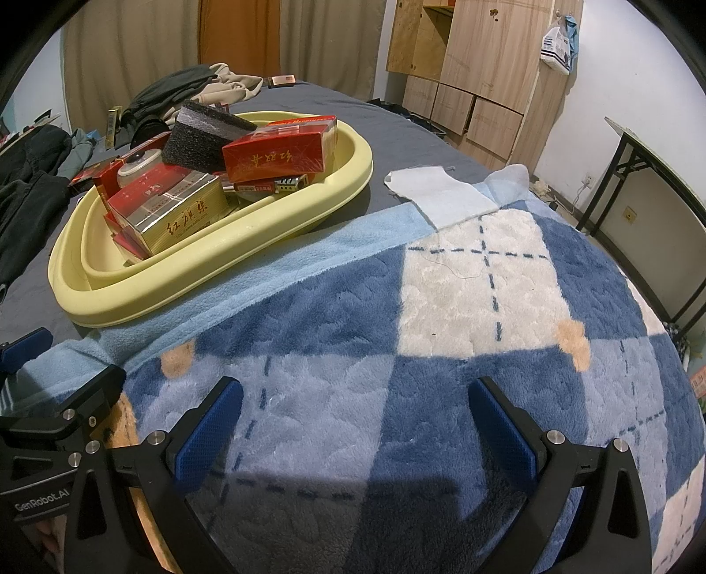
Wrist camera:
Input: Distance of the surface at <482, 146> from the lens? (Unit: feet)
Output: Looks like 4.7 feet.
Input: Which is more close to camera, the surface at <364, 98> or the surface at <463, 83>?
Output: That's the surface at <463, 83>.
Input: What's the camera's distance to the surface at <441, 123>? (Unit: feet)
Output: I'd say 5.1 feet.
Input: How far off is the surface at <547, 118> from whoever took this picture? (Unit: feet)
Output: Approximately 3.7 feet.
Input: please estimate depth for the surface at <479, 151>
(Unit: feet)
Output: Its depth is about 4.8 feet.
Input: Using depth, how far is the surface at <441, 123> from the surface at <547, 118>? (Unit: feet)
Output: Straight line: 2.5 feet.
